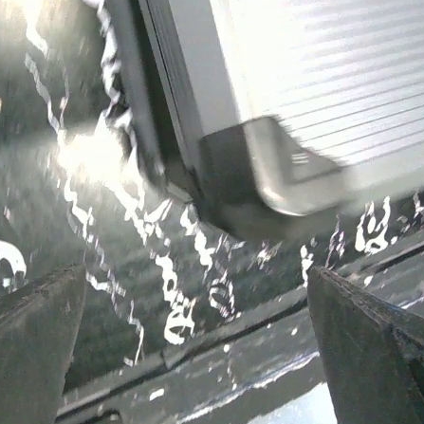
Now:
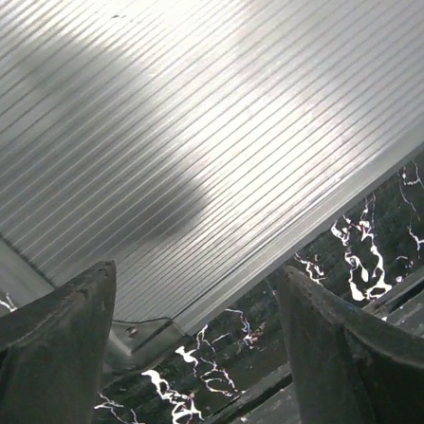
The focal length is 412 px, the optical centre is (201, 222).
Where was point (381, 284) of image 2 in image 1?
[380, 239]
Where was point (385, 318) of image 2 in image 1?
[371, 279]
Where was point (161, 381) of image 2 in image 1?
[171, 278]
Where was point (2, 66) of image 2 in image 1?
out of view
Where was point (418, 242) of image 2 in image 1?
[418, 209]
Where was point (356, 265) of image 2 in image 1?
[369, 210]
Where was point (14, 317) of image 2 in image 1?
on the gripper
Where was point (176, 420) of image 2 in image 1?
[169, 328]
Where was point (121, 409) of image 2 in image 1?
[122, 297]
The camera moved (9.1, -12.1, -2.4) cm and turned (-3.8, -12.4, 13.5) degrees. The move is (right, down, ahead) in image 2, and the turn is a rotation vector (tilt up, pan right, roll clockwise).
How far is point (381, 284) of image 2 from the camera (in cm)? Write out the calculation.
Same point in image 1: (380, 239)
Lens distortion: small
Without the rotation = (380, 239) rotated by (3.8, 12.4, -13.5) degrees = (494, 153)
Disparity in y = 153 - 284 = -131 px
Pixels from centre = 153 - 222 = -69 px
Depth = (focal length · move down - pixels from centre · move ahead) / disparity = (412 · (-12.1) - (-69) · (-2.4)) / (-131) = (-4985.2 - 165.6) / (-131) = -5150.8 / (-131) = 39.3 cm
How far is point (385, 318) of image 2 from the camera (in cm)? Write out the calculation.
Same point in image 1: (371, 279)
Lens distortion: small
Without the rotation = (371, 279) rotated by (3.8, 12.4, -13.5) degrees = (493, 199)
Disparity in y = 199 - 318 = -119 px
Pixels from centre = 199 - 222 = -23 px
Depth = (focal length · move down - pixels from centre · move ahead) / disparity = (412 · (-12.1) - (-23) · (-2.4)) / (-119) = (-4985.2 - 55.2) / (-119) = -5040.4 / (-119) = 42.4 cm
